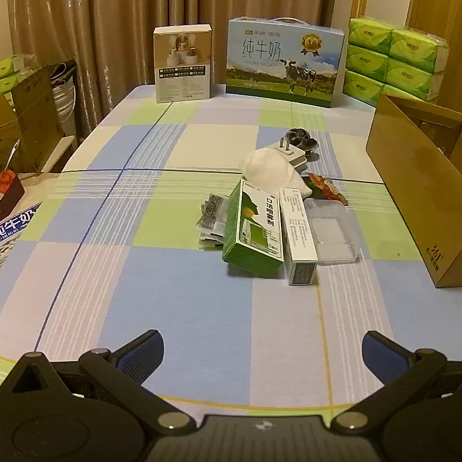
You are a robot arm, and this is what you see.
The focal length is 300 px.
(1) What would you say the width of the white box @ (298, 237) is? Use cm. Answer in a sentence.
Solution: The white box @ (298, 237) measures 3.0 centimeters across.
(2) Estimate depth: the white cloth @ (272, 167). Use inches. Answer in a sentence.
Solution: Along the camera's viewing axis, the white cloth @ (272, 167) is 15.5 inches out.
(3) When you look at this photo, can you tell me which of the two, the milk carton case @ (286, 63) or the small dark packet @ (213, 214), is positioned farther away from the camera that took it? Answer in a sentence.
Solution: Comparing the milk carton case @ (286, 63) with the small dark packet @ (213, 214), the object at greater depth is the milk carton case.
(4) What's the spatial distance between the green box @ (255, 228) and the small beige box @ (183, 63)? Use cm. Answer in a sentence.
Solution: A straight line from the green box @ (255, 228) to the small beige box @ (183, 63) would be 51.3 centimeters long.
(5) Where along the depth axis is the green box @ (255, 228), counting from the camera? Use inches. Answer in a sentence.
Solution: In this image, the depth of the green box @ (255, 228) is roughly 12.4 inches.
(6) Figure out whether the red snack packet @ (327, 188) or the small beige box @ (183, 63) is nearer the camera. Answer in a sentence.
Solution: Comparing the small beige box @ (183, 63) with the red snack packet @ (327, 188), the nearer to the camera is the red snack packet.
